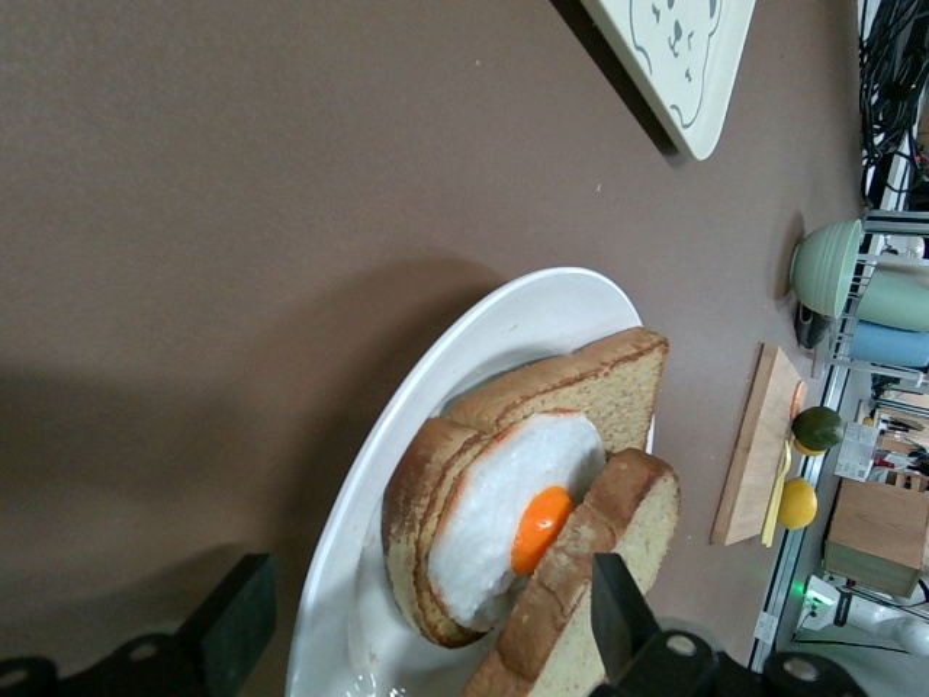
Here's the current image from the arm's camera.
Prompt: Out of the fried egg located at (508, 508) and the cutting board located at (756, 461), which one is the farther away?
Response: the cutting board

